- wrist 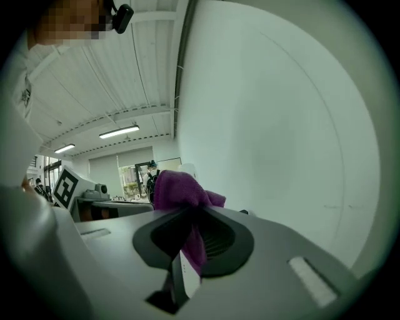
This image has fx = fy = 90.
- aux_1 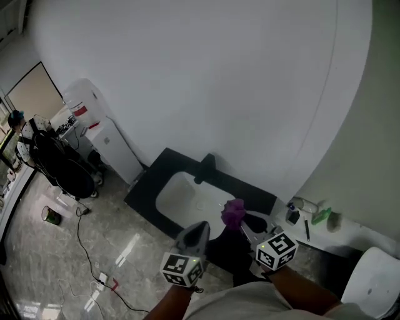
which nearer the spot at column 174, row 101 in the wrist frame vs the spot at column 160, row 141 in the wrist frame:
The spot at column 174, row 101 in the wrist frame
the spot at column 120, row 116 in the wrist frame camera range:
1.81 m
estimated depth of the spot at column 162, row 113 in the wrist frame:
2.15 m
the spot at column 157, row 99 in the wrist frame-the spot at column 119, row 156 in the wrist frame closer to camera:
The spot at column 157, row 99 in the wrist frame
